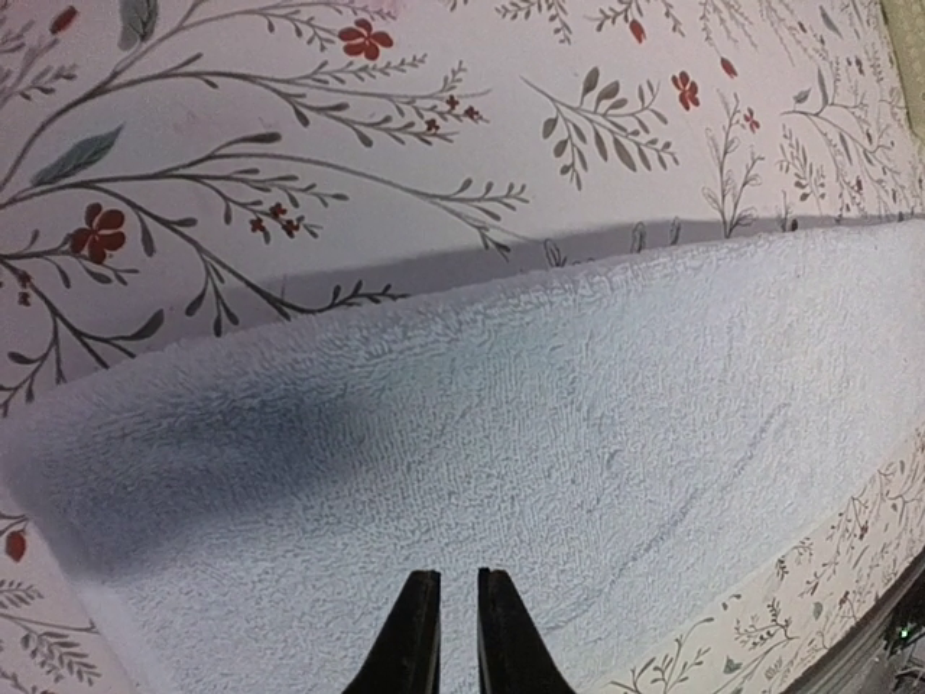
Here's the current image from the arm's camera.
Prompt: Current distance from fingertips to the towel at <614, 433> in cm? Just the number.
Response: 8.2

